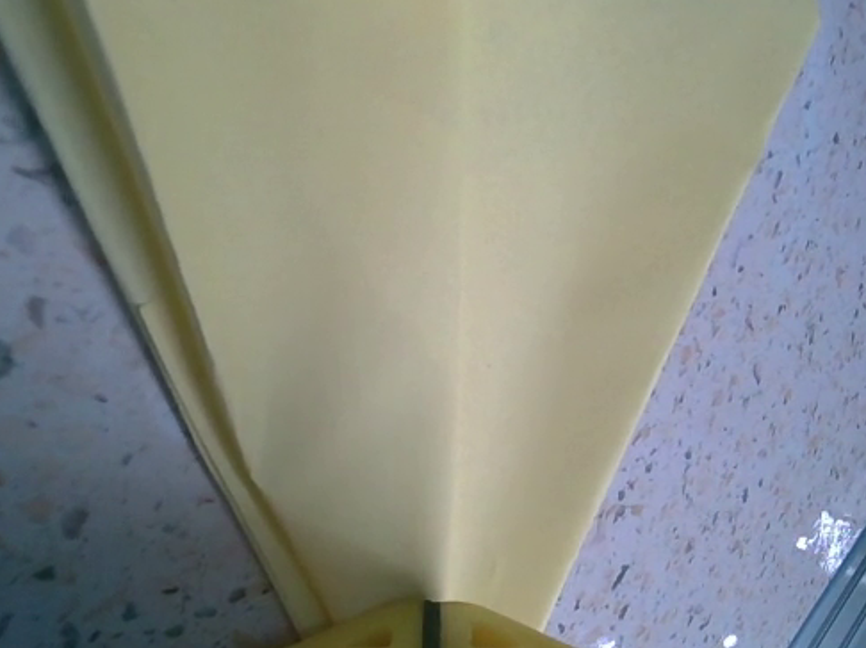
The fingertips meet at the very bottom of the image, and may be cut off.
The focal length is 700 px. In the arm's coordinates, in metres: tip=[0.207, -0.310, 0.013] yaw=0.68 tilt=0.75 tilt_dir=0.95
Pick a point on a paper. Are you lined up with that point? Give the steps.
Paper: at (458, 264)
Where the gripper would land if it went straight down: (415, 630)
Offset right in the image ≈ 0.007 m
Offset up in the image ≈ 0.050 m
Image right, in the arm's axes = (cos(yaw), sin(yaw)) = (cos(0.68), sin(0.68)) = (0.778, 0.629)
Image up, in the arm's axes = (-sin(yaw), cos(yaw)) = (-0.629, 0.778)
Move = offset right × image right + offset up × image up = 0.007 × (0.778, 0.629) + 0.050 × (-0.629, 0.778) = (-0.026, 0.043) m
New position = tip + move = (0.207, -0.310) + (-0.026, 0.043) = (0.181, -0.267) m
Distance to move = √((-0.026)² + 0.043²) = 0.050 m
Lined up (within 0.02 m)? 0.050 ≥ 0.02, so no
